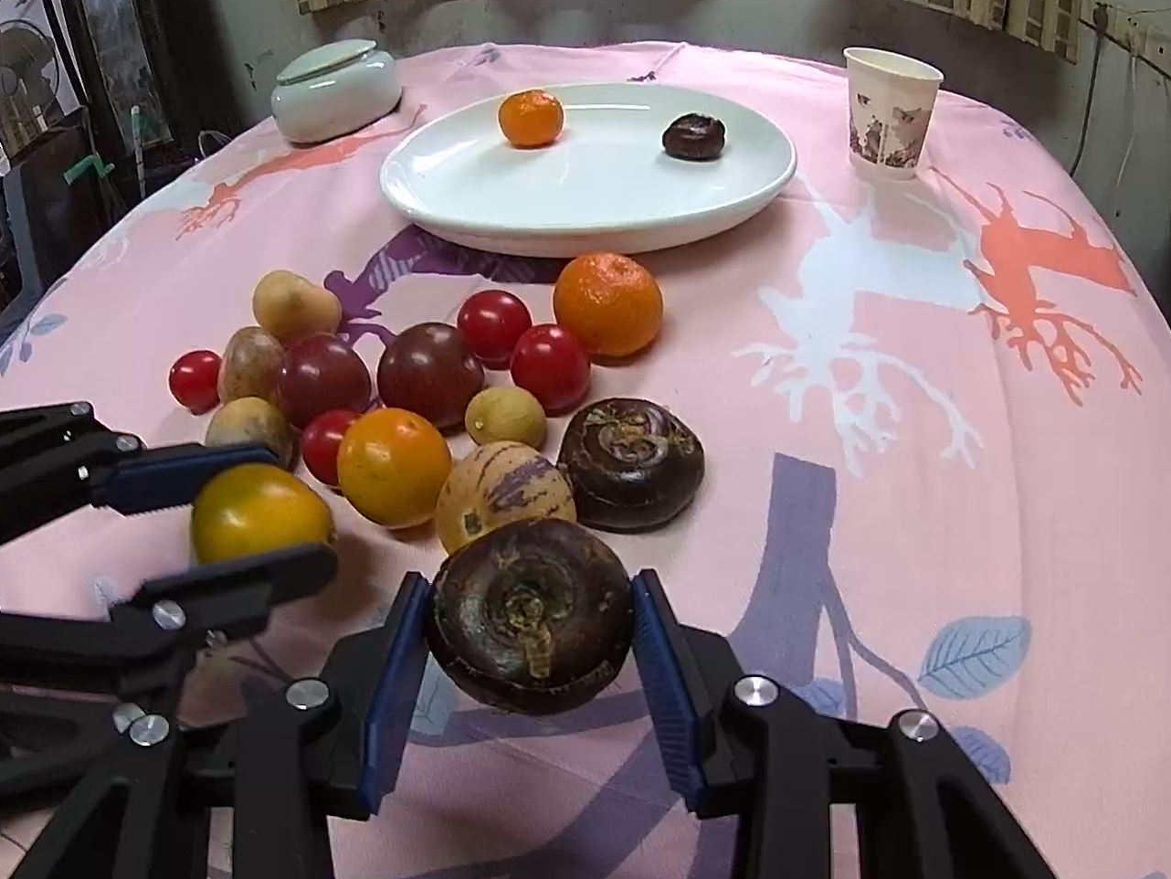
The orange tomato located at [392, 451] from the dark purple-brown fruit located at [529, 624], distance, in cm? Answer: about 8.0 cm
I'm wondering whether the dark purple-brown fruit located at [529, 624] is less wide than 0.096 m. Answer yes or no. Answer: yes
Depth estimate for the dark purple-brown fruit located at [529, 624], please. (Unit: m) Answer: about 0.103 m
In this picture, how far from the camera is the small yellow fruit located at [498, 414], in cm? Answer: about 18.9 cm
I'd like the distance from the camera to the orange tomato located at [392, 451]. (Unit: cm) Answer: about 16.4 cm
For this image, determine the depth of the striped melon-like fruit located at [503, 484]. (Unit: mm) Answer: about 149 mm
